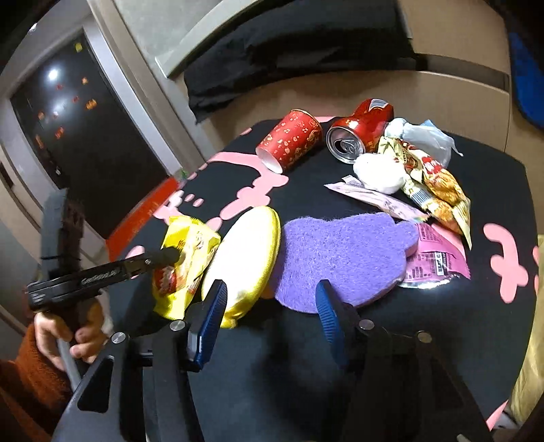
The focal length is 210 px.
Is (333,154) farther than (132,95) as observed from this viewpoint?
No

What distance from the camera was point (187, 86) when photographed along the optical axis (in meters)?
0.531

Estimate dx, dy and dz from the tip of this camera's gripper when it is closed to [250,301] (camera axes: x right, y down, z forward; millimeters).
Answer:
(-15, 12, 7)

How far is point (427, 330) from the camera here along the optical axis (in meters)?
0.102

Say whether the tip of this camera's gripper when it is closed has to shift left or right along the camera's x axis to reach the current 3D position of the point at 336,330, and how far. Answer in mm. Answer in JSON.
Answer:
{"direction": "right", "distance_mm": 27}

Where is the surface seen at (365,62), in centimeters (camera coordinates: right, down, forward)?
(14.2, -25.2, 21.2)

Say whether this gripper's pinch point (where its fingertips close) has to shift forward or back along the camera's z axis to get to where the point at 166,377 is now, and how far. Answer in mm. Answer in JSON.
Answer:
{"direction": "back", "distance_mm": 81}

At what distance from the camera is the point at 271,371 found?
0.132m

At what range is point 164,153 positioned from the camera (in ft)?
6.003

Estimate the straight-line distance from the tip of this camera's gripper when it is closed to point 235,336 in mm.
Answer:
72

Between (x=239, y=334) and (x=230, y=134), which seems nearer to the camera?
(x=239, y=334)

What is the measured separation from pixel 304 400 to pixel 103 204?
7.715ft

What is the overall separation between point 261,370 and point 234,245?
106mm

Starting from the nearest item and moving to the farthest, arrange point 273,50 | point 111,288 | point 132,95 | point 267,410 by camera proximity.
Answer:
1. point 267,410
2. point 273,50
3. point 111,288
4. point 132,95

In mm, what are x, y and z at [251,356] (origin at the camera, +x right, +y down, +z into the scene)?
(-16, 101, 146)

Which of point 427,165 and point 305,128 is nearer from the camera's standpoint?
point 427,165

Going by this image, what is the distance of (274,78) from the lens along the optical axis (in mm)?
356

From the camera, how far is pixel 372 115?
0.201 meters

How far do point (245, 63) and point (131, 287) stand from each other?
0.486 m

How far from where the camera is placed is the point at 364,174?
18.9cm

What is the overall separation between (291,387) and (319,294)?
77 millimetres

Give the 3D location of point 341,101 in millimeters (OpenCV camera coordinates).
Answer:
(132, -240, 319)

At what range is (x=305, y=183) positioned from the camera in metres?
0.256

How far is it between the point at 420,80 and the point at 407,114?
6.7 cm

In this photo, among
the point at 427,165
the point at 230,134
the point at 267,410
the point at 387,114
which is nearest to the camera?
the point at 267,410

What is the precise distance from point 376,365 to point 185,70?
31.44 inches

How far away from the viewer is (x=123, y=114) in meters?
1.411
